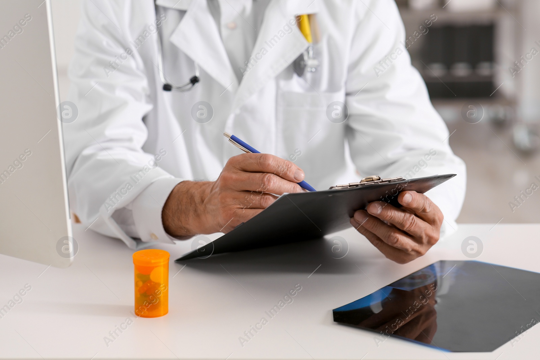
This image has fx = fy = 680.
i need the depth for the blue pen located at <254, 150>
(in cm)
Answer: About 79.7 centimeters
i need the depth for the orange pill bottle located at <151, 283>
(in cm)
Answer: About 66.8 centimeters
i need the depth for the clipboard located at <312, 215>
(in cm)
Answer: About 72.9 centimeters
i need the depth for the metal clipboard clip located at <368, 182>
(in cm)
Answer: About 75.6 centimeters
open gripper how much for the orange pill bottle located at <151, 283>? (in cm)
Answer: About 3.2 centimeters
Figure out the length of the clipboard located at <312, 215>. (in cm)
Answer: About 31.0 centimeters
